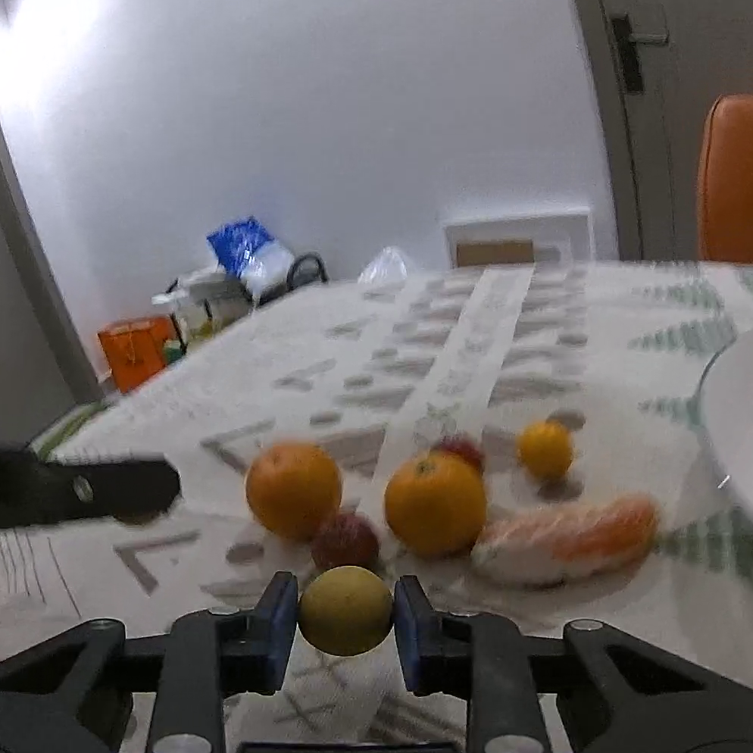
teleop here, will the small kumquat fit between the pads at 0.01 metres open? No.
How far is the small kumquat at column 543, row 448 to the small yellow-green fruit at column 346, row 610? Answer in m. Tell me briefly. ~0.137 metres
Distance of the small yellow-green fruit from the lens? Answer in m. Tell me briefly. 0.119 metres, roughly.
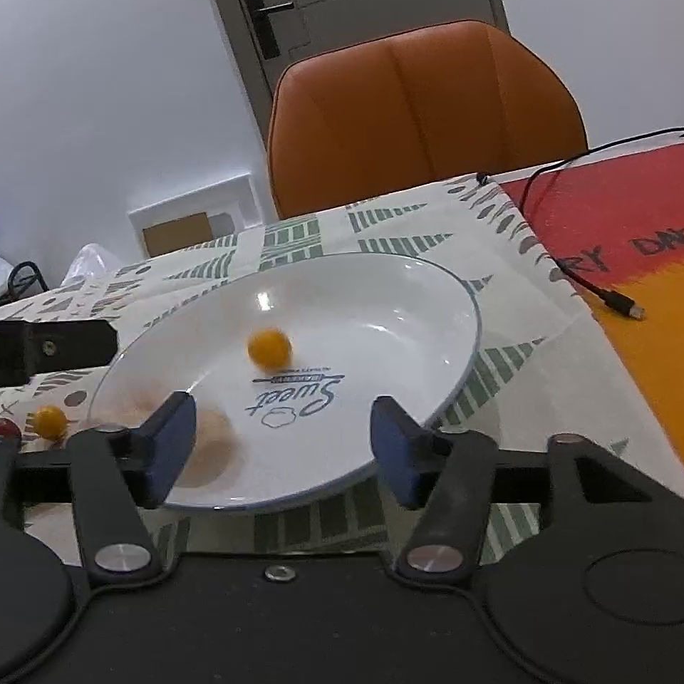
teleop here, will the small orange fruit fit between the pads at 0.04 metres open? Yes.
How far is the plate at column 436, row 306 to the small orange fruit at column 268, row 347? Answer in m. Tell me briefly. ~0.097 metres
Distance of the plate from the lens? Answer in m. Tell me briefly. 0.271 metres, roughly.
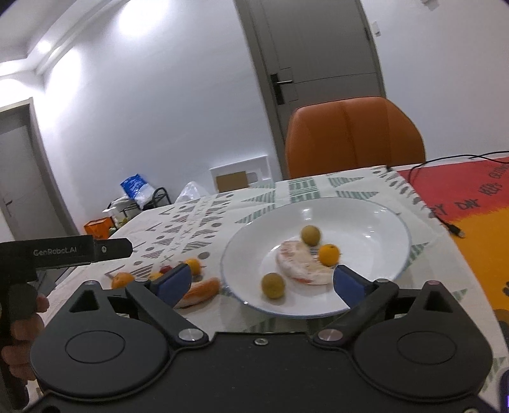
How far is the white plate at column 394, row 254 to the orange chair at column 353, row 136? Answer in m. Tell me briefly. ~0.632 metres
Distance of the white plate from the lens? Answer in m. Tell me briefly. 0.206 metres, roughly.
